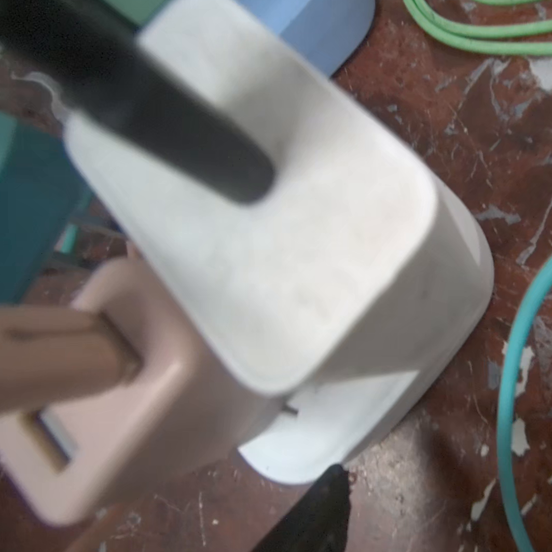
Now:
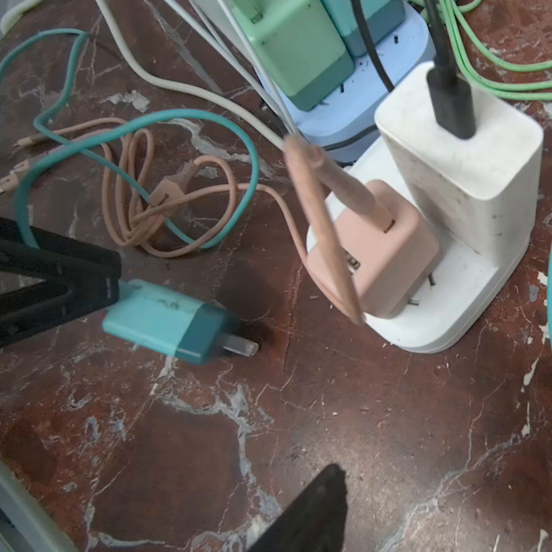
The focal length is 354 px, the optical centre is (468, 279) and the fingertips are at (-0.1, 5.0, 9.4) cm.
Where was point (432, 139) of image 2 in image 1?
[175, 196]
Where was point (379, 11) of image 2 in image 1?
out of view
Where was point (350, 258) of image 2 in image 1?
[52, 450]
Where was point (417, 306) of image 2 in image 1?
[296, 416]
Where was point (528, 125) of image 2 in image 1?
[406, 177]
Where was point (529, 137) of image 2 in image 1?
[401, 212]
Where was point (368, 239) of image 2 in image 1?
[90, 411]
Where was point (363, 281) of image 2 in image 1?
[78, 494]
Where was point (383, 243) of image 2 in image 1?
[124, 412]
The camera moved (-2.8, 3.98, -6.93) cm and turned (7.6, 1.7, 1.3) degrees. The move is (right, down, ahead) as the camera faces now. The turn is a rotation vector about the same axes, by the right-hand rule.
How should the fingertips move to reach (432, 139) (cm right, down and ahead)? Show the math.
Same point in image 1: (175, 196)
Lens distortion: small
With the camera's turn undone = (175, 196) rotated by (-7.6, -1.7, -1.3) degrees = (162, 250)
Disparity in x = 162 - 432 = -270 px
Pixels from centre = 162 - 468 = -306 px
Depth = (focal length * move right - pixels from centre * move ahead) / disparity = (354 * (-2.8) - (-306) * (-6.93)) / (-270) = (-991.2 - 2120.58) / (-270) = -3111.78 / (-270) = 11.5 cm
Right of the camera ≈ -1.2 cm
Down from the camera ≈ -4.3 cm
Offset = (right, down, depth) - fingertips = (-1.2, -4.3, 11.5) - (-0.1, 5.0, 9.4) = (-1.1, -9.3, 2.1) cm
Between the fingers? no
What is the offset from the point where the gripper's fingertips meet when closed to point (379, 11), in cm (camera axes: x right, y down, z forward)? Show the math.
Same point in image 1: out of view, so can't triangulate
Estimated depth ≈ 19.4 cm
Right of the camera ≈ -4.9 cm
Down from the camera ≈ -13.9 cm
Offset = (right, down, depth) - fingertips = (-4.9, -13.9, 19.4) - (-0.1, 5.0, 9.4) = (-4.8, -18.9, 10.0) cm
Between the fingers? no
